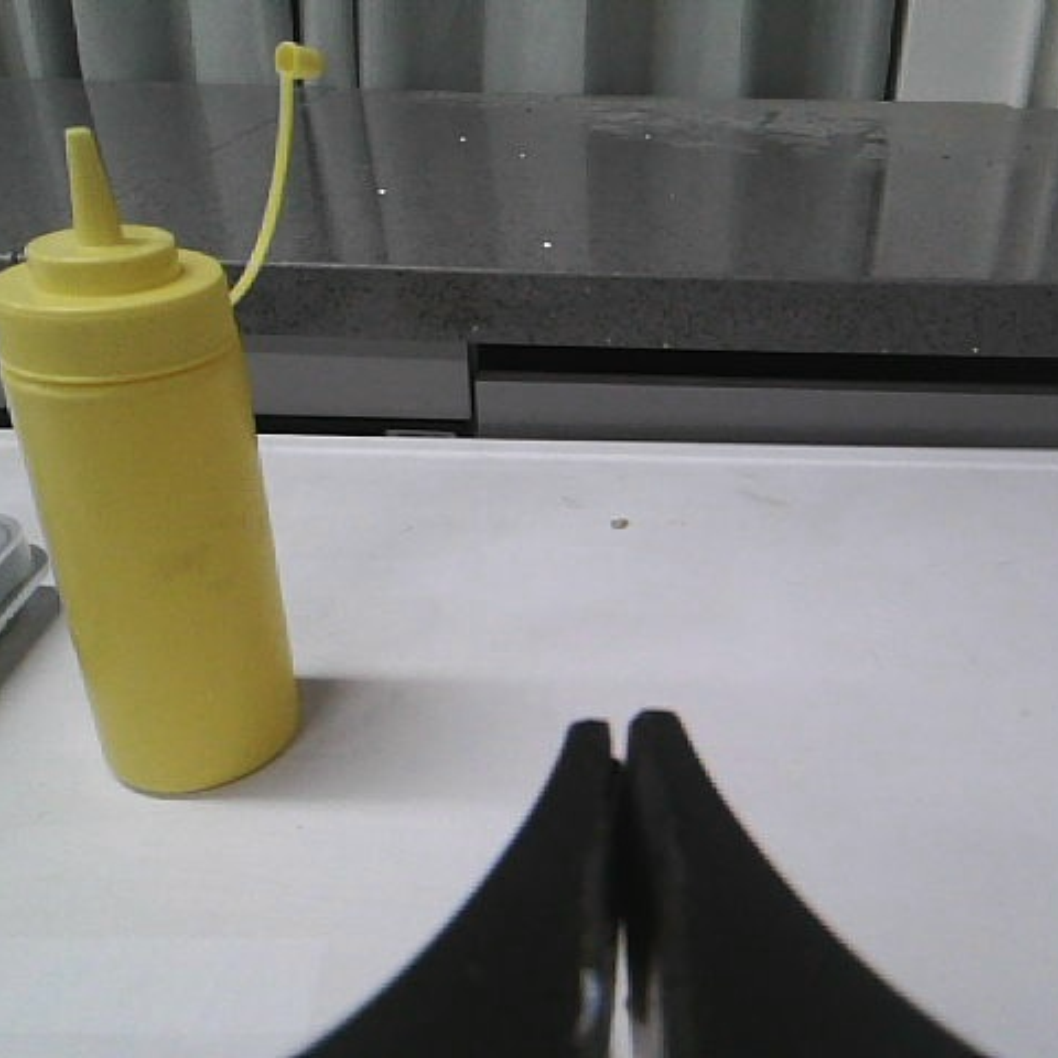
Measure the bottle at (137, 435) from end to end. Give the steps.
Real span ≈ 20.0 cm
Endpoints: (74, 128), (209, 786)
Apparent span = √((209 − 74)² + (786 − 128)²) = 672 px
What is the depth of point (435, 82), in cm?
111.7
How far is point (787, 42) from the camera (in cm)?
109.4
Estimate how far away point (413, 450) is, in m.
0.579
